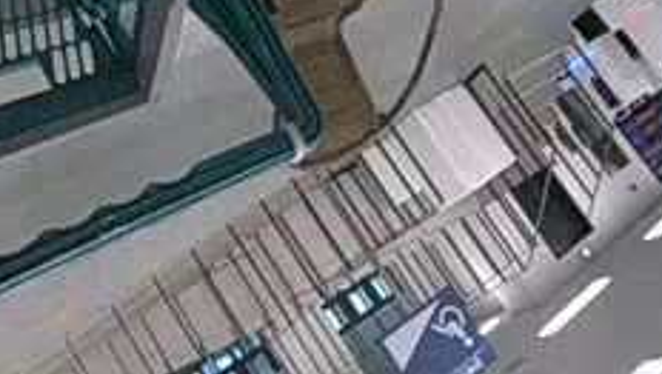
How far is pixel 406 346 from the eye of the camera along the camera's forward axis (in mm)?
3747

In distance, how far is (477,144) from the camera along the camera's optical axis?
535.4 centimetres

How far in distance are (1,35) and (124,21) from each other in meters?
0.080

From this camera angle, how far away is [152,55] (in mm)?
371

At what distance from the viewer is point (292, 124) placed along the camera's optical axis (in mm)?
267

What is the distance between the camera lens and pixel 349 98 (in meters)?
1.794

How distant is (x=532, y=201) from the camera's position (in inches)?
272.42

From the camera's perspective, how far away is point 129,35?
0.389 metres

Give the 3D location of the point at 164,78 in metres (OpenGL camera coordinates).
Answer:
(-0.105, 0.069, -0.393)

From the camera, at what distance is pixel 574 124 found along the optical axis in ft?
24.162

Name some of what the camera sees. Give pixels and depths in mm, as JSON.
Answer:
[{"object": "handle", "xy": [249, 24], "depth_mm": 273}]

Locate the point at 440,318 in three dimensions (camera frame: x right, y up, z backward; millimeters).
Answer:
(695, -830, -3905)
